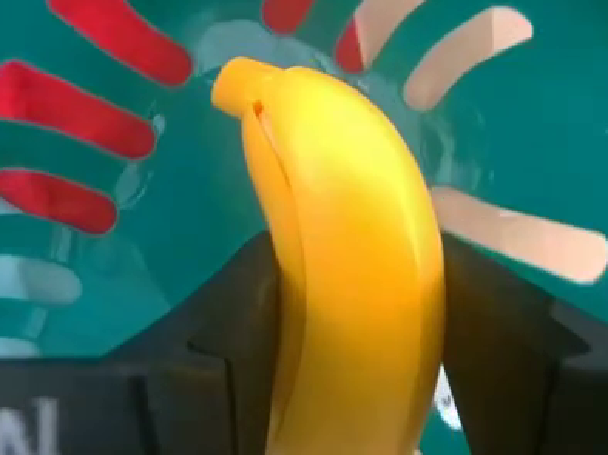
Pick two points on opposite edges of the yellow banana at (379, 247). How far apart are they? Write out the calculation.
True size ≈ 3.0 cm
Edges: (279, 263), (440, 238)
Apparent size = √((440 − 279)² + (263 − 238)²) = 163 px
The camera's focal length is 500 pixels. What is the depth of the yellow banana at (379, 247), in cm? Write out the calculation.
Depth = focal length × true size ÷ apparent size = 500 × 3.0 ÷ 163 = 9.2 cm
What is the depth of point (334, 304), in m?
0.09
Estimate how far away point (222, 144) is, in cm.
16.2
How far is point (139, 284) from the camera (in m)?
0.16
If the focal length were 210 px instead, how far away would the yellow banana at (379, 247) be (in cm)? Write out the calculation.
Depth = focal length × true size ÷ apparent size = 210 × 3.0 ÷ 163 = 3.9 cm
